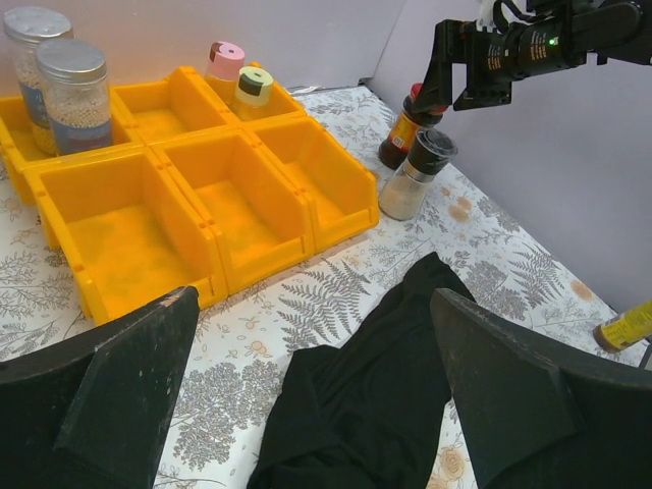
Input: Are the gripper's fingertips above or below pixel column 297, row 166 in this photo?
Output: below
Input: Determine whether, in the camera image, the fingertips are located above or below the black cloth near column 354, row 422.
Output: above
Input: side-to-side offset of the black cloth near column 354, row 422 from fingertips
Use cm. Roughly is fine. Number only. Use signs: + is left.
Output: -3
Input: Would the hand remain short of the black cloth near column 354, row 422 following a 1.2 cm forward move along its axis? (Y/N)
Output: Y
